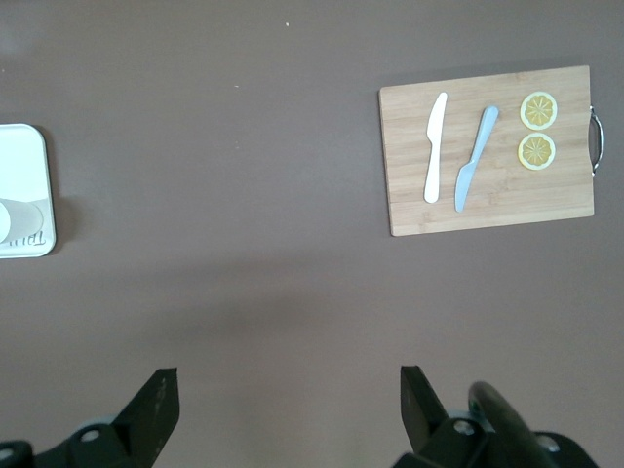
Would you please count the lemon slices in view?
Two lemon slices

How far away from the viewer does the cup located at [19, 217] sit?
The cup located at [19, 217] sits about 580 millimeters away.

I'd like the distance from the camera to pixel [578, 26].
Around 595 millimeters.

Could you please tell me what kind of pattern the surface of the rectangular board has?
A light wood grain

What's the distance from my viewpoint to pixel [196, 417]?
663 millimeters.

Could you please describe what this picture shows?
A plain grey-brown surface is seen from above, with a board holding cutlery and fruit slices on the right, a white tray with a white object on it at the left edge, and black gripper parts at the bottom.

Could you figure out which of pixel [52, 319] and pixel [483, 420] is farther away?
Pixel [52, 319] is further.

